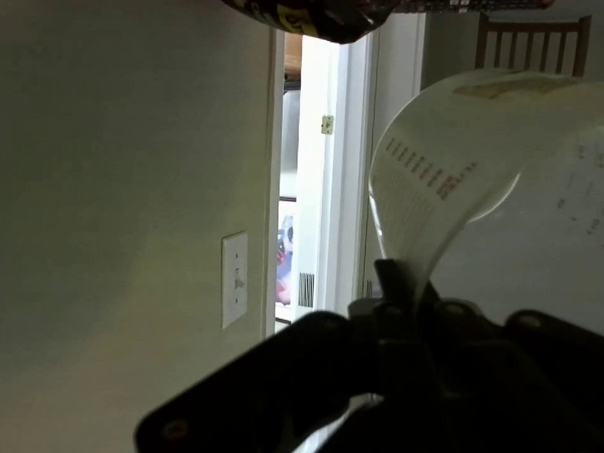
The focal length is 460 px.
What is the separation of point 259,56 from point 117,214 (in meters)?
0.283

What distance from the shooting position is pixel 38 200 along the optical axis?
12.28 inches

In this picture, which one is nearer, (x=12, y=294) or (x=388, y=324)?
(x=388, y=324)

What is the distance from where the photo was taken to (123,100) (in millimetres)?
374

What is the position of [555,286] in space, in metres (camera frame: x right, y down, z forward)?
(0.111, 0.026, 0.198)

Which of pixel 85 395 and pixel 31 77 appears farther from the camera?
pixel 85 395

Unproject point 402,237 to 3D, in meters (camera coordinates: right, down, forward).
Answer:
(0.033, 0.004, 0.150)

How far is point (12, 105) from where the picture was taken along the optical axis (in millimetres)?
290

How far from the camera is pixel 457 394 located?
96mm

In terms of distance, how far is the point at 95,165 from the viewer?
0.354 meters

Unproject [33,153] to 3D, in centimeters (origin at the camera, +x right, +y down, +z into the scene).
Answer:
(-17.4, -4.7, 30.7)

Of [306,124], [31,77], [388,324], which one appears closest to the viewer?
[388,324]

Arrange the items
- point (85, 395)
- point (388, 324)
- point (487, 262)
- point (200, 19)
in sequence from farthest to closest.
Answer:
1. point (200, 19)
2. point (85, 395)
3. point (487, 262)
4. point (388, 324)

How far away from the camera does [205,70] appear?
470 mm

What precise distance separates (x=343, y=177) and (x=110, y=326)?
1281mm

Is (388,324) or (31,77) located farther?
(31,77)

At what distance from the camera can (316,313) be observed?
122 mm

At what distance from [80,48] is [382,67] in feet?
4.565

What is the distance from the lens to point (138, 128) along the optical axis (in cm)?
39.1

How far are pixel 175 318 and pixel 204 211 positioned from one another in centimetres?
11.2

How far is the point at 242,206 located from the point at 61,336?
261mm

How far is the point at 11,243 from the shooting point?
0.298m

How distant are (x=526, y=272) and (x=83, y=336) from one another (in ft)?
1.031
